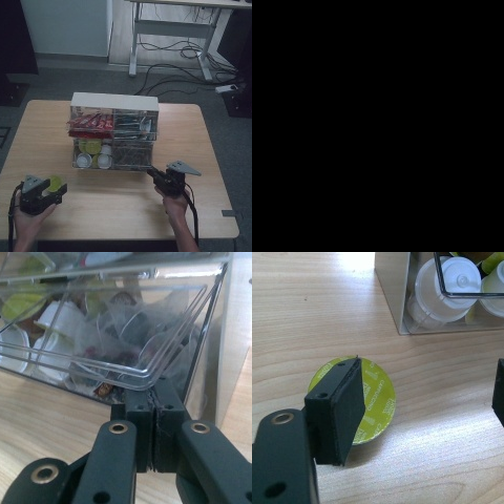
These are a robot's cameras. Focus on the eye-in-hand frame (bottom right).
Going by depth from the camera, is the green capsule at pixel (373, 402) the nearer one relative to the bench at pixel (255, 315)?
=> Yes
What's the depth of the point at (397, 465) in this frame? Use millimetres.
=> Maybe 153 mm.
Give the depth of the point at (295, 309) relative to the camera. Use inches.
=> The point at (295, 309) sits about 9.2 in away.
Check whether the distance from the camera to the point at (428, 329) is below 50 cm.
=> Yes
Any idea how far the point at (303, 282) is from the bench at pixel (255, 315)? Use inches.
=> The distance is about 2.6 in.
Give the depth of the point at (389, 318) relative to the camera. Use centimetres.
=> Roughly 23.9 cm from the viewpoint.
